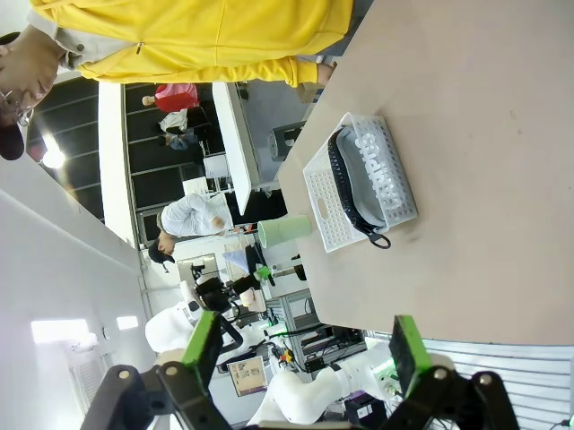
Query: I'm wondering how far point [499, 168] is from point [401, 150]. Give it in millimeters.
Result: ~200 millimeters.
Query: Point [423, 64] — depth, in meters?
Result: ~0.415 meters.
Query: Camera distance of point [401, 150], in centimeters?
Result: ~51.9 centimeters.
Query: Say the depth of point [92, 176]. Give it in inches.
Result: ~164.7 inches.
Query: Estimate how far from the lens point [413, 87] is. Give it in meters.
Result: ~0.453 meters.
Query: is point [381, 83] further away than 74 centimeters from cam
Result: No.
